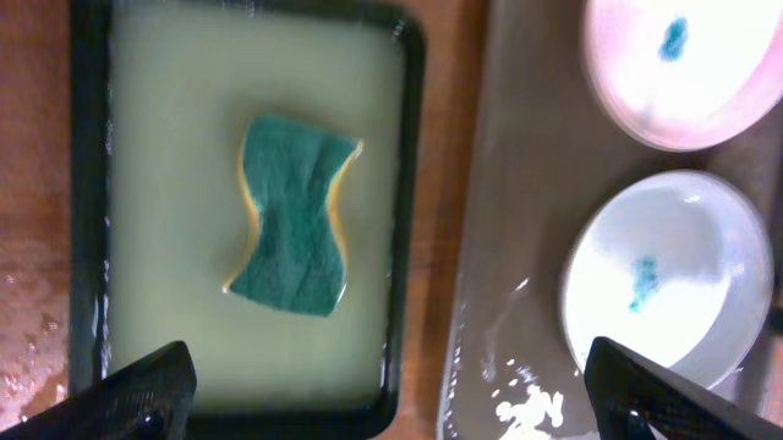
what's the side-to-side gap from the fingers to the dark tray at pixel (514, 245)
Right 3.6 inches.
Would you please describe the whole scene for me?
A green sponge-like piece with yellowish edges lies on a grey-green tray with a black rim, on a reddish-brown surface. To the right, a pinkish round dish and a white round dish sit on a shiny grey-brown surface. Two dark gripper fingers are visible at the bottom of the view.
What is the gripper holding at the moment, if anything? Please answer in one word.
Nothing
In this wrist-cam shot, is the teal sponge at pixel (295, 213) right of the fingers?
No.
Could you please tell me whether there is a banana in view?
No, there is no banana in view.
